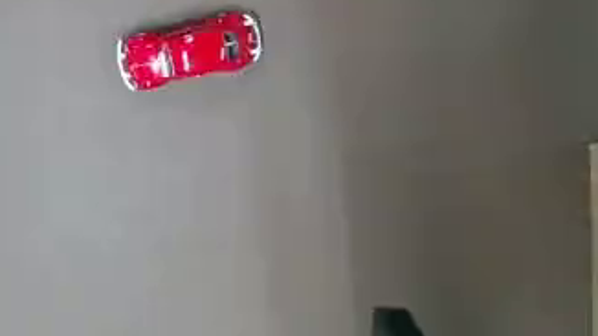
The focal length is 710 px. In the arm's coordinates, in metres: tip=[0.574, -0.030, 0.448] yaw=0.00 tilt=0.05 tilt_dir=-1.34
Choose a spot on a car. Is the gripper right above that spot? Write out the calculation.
Car: pixel (224, 41)
Spot straight below the gripper: (197, 57)
Error right in the image ≈ 0.022 m
Error up in the image ≈ 0.012 m
Image right, in the arm's axes = (cos(yaw), sin(yaw)) = (cos(0.00), sin(0.00)) = (1.000, 0.000)
Image up, in the arm's axes = (-sin(yaw), cos(yaw)) = (0.000, 1.000)
Move = error right · image right + error up · image up = 0.022 · (1.000, 0.000) + 0.012 · (0.000, 1.000) = (0.022, 0.012) m
Target = tip + move = (0.574, -0.030) + (0.022, 0.012) = (0.596, -0.018) m
Distance to move = √(0.022² + 0.012²) = 0.025 m
Lined up (within 0.02 m)? 0.025 ≥ 0.02, so no
